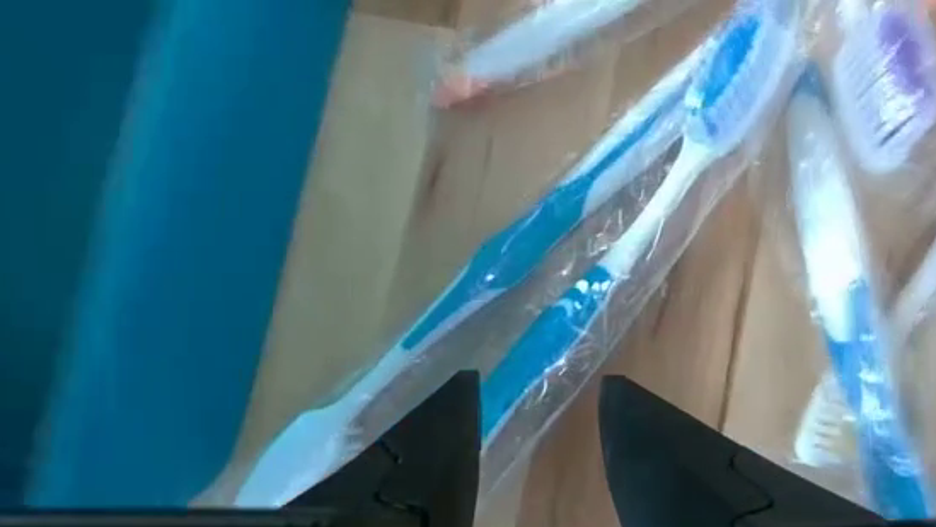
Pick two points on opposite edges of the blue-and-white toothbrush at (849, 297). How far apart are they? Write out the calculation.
Physical span ~ 1.3 cm
Opposite edges: (816, 306), (872, 292)
Apparent span = sqrt((872 - 816)**2 + (306 - 292)**2) = 58 px
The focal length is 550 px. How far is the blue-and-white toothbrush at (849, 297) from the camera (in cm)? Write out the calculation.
Depth = focal length * physical span / apparent span = 550 * 1.3 / 58 = 12.3 cm
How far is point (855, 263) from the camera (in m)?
0.132
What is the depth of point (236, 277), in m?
0.145
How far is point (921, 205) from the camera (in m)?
0.133
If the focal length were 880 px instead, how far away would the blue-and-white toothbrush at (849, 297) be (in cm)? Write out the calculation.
Depth = focal length * physical span / apparent span = 880 * 1.3 / 58 = 19.7 cm
